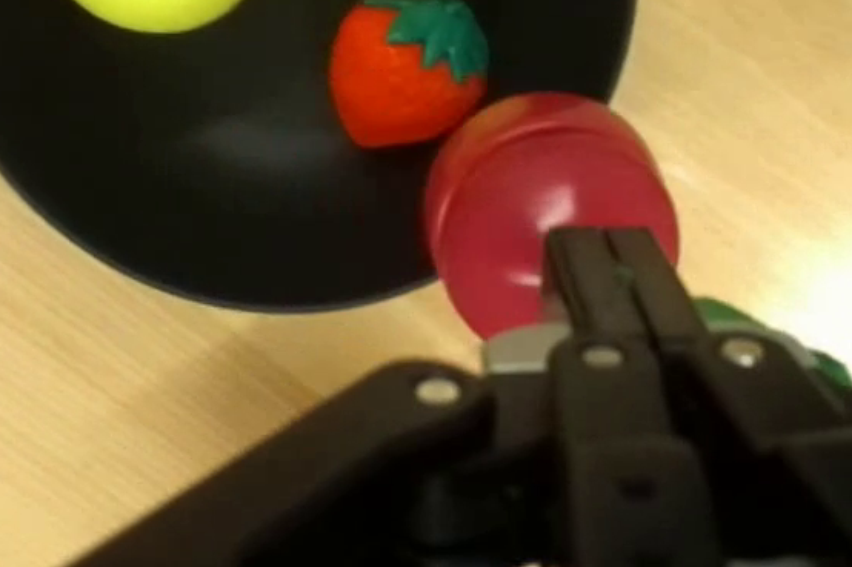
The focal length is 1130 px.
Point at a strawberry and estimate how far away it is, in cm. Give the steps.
Pixel: (405, 76)
Opposite edges: (329, 79), (490, 55)
Span in pixels = √((490 - 329)² + (79 - 55)²) = 163 px
Actual span ≈ 4.4 cm
Distance from the camera = focal length × actual span / span in pixels = 1130 × 4.4 / 163 = 30.5 cm
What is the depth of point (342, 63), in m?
0.306
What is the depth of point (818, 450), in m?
0.099
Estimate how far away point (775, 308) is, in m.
0.368
